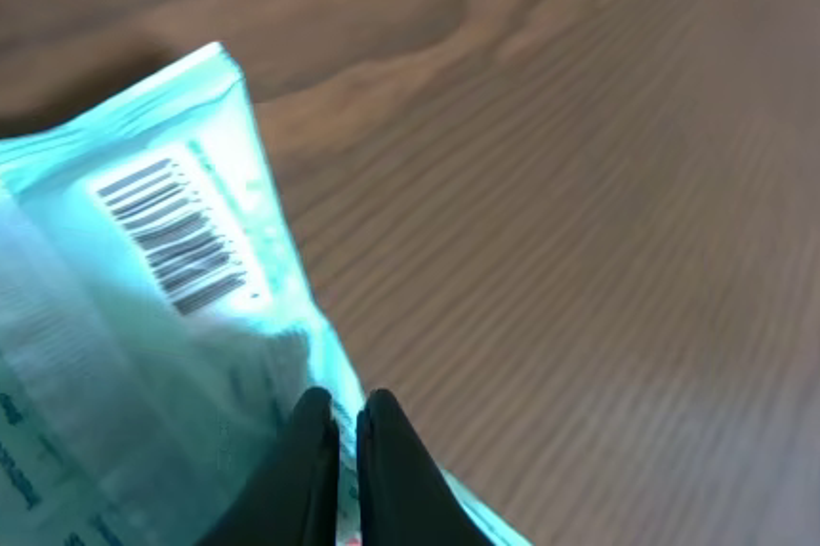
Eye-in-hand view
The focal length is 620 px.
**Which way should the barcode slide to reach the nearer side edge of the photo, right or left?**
Left

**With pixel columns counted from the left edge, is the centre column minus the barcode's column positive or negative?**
Positive

